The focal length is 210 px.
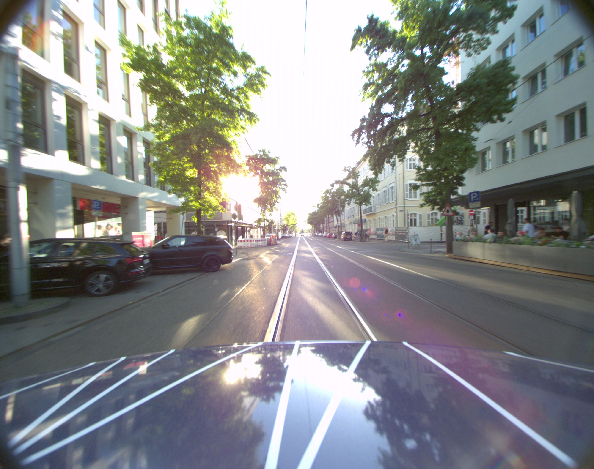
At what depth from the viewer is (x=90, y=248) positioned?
19.6 ft

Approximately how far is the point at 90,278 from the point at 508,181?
21249 mm

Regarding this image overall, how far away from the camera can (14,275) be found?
453 cm

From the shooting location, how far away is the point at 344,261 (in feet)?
38.8

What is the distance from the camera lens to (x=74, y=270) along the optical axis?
5678 mm

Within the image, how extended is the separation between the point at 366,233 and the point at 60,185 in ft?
111

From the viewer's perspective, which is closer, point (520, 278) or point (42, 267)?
point (42, 267)

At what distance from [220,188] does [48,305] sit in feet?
26.6

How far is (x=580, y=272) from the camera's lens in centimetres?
606

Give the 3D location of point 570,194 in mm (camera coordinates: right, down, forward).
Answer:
(13637, -2095, 10454)

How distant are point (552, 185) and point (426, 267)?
7150 millimetres

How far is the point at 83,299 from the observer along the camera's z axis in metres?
6.09

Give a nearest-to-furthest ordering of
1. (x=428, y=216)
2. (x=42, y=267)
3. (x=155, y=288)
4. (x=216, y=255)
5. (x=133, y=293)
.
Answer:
(x=42, y=267), (x=133, y=293), (x=155, y=288), (x=216, y=255), (x=428, y=216)

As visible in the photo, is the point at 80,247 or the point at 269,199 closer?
the point at 80,247

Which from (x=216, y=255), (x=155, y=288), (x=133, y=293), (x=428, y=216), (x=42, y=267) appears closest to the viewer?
(x=42, y=267)

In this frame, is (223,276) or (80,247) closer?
(80,247)

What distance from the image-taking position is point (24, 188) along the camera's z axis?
8865 mm

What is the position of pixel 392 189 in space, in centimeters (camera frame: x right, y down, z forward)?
(1403, -698, 3088)

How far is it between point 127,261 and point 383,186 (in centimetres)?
3446

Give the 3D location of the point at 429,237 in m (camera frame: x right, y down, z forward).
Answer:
(15.26, 0.04, 24.23)

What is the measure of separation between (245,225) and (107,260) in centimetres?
2575

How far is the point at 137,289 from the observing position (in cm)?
728

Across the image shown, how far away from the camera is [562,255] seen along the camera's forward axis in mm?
6441
